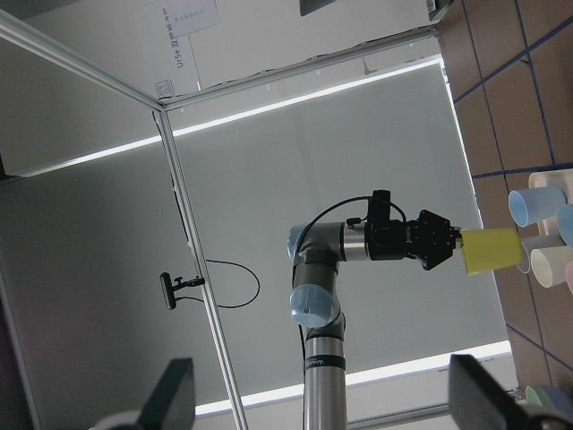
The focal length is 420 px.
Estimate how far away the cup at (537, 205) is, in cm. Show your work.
Actual span ≈ 6.4 cm
Endpoints: (535, 188), (540, 220)
Span in the image = √((540 - 535)² + (220 - 188)²) = 32 px
Depth = focal length × actual span / span in the image = 420 × 6.4 / 32 = 84.0 cm
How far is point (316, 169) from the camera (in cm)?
255.4
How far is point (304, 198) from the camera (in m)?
2.57
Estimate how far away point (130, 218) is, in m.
2.65
